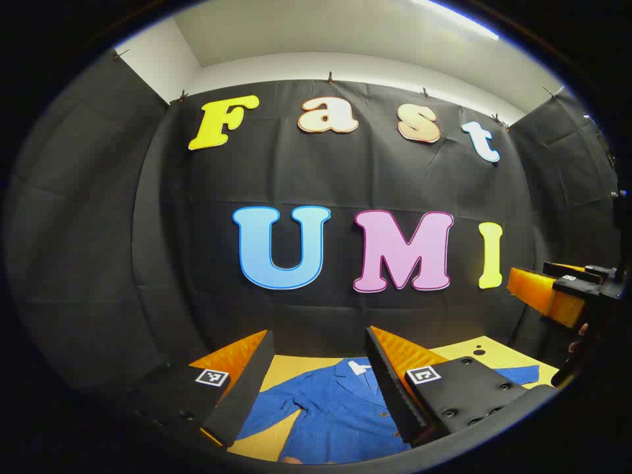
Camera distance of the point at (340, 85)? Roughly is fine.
approximately 72 centimetres

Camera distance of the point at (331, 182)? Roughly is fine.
approximately 69 centimetres

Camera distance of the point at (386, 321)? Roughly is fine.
approximately 66 centimetres

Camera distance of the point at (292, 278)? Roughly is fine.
approximately 67 centimetres

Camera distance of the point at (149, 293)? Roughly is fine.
approximately 59 centimetres

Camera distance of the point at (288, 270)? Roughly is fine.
approximately 67 centimetres

